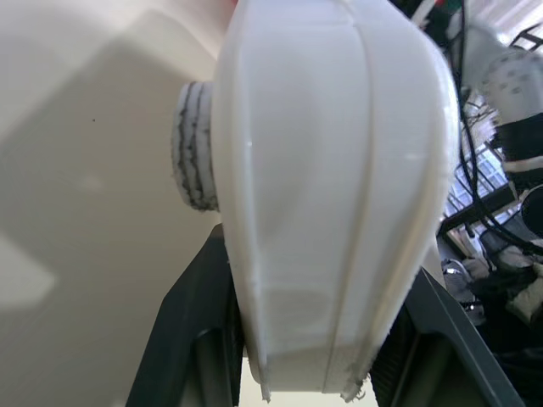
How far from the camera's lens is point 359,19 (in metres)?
0.062

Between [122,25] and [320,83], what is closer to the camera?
[320,83]

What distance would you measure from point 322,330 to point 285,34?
5.5cm

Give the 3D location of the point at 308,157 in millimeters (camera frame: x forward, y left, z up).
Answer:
(55, -6, 8)

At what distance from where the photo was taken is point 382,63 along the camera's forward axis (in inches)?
2.27

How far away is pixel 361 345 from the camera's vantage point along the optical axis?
0.064 metres

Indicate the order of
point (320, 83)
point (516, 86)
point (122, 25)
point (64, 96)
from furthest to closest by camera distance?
point (516, 86)
point (122, 25)
point (64, 96)
point (320, 83)

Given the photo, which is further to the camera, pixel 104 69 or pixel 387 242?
pixel 104 69

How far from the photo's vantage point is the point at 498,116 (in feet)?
1.026

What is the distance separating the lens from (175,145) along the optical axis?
6.3 cm

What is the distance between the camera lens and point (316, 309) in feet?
0.195

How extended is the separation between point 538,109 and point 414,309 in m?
0.345

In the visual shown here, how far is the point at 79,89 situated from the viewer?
13.9 centimetres

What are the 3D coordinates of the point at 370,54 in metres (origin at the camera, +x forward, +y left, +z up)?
(0.058, -0.017, 0.026)

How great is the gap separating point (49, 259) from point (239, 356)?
0.064 metres

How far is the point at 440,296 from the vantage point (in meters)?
0.065

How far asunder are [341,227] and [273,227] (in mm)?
11

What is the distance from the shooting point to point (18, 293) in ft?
0.280

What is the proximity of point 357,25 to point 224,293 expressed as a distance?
5.7 cm

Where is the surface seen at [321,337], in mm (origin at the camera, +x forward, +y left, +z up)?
(63, -9, -25)

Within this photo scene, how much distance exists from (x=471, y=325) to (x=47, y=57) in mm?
173

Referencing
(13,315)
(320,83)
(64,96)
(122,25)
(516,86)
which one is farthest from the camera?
(516,86)

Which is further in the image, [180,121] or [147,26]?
[147,26]
